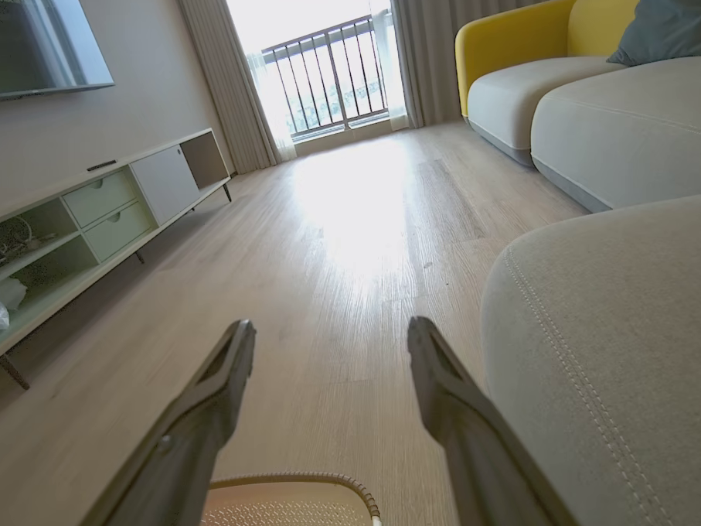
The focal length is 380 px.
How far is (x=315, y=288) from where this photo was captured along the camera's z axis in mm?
1220

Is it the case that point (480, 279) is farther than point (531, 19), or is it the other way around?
point (531, 19)

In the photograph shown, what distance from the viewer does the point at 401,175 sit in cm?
211.8

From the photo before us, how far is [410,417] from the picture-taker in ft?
2.314

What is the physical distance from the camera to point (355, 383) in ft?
2.664

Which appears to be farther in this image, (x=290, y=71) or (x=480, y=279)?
(x=290, y=71)

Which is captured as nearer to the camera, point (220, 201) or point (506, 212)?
point (506, 212)

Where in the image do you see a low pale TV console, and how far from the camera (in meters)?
(66, 222), 1.311 meters

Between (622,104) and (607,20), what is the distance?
1237 mm

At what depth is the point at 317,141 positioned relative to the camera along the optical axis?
3436 mm

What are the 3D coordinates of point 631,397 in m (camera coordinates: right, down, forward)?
(0.183, 0.087, 0.254)

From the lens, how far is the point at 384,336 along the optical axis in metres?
0.926

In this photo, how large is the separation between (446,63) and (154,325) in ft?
9.717

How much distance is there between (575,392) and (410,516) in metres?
0.385

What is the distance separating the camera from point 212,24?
2946mm

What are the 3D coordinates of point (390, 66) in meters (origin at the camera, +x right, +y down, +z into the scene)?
(0.332, -1.626, 3.198)

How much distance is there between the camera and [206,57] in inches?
120.51

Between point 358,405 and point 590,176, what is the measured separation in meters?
0.890
